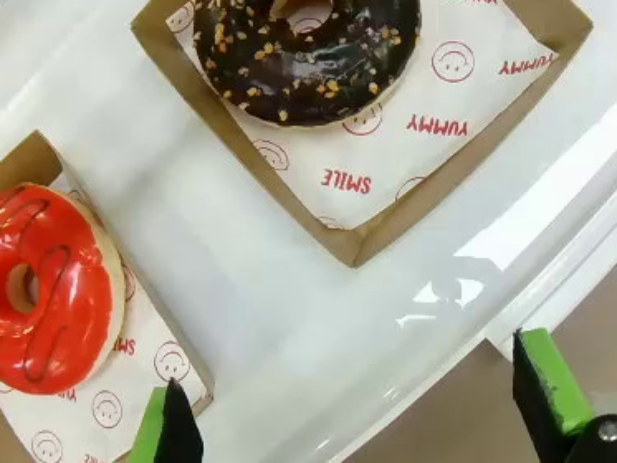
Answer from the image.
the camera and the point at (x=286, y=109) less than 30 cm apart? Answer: yep
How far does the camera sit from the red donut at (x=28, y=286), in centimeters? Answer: 24.5 cm, roughly.
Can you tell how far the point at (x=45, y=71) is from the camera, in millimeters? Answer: That's 278 mm.
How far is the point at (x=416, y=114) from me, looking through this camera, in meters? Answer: About 0.240 m from the camera.
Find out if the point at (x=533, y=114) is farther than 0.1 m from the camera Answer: yep
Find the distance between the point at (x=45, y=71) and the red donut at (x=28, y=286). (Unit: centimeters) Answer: I get 11.2 cm.
